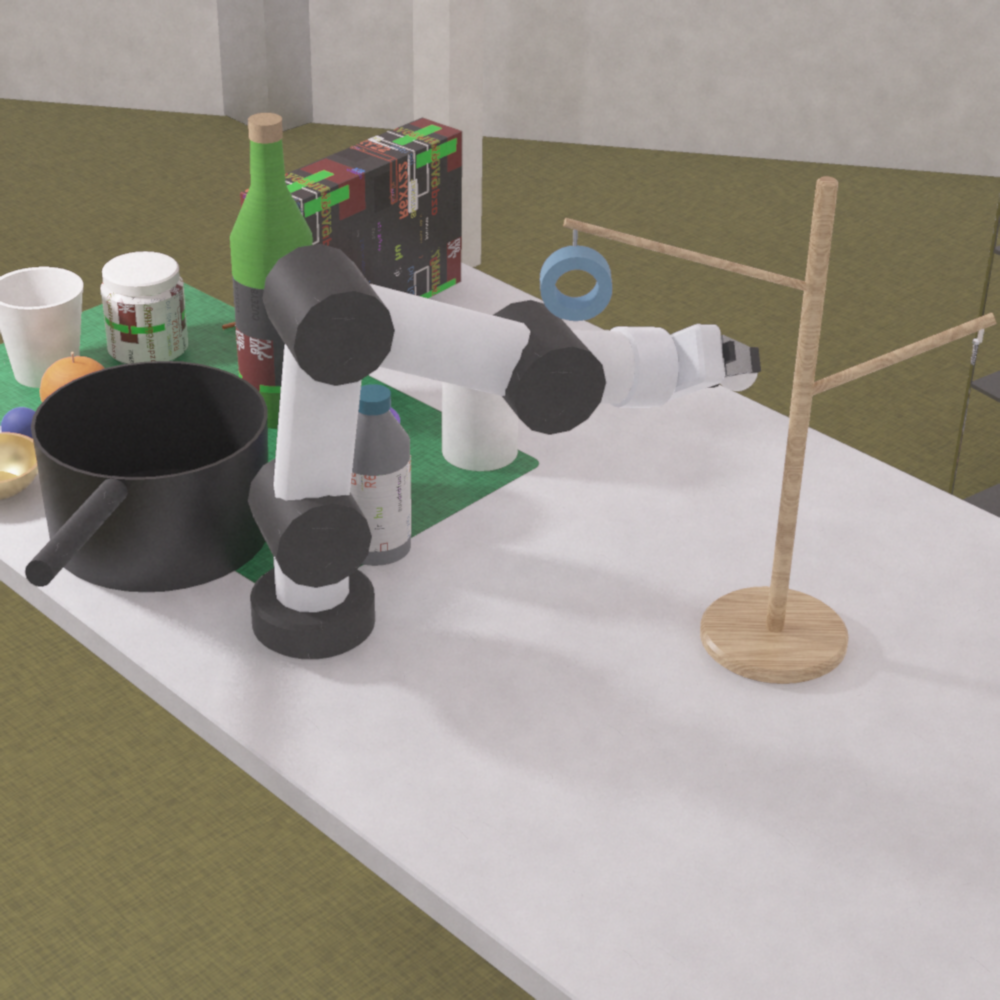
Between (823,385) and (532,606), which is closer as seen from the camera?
(823,385)

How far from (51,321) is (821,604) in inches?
31.34

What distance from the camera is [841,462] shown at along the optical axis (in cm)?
181.3

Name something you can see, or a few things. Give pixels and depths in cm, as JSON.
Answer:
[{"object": "bottle", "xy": [382, 476], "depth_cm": 160.7}]

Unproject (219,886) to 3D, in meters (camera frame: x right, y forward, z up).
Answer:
(-0.379, 2.579, -0.522)

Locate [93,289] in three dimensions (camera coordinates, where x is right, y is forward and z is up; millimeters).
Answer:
(-864, 4060, 447)

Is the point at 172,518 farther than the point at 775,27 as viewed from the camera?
No

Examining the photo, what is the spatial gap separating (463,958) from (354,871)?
0.218 m

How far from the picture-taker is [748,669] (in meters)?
1.525

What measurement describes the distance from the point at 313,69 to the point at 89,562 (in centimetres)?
337.4

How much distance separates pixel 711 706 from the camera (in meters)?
1.502

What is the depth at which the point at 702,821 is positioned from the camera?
139.1 cm

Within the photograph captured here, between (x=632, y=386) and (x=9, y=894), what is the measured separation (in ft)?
4.671

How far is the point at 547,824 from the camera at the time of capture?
1.386 metres

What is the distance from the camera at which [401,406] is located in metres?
1.887

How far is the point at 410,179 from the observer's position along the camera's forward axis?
6.510 feet

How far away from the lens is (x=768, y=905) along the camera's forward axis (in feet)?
4.334

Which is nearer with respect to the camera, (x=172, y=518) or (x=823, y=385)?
(x=823, y=385)
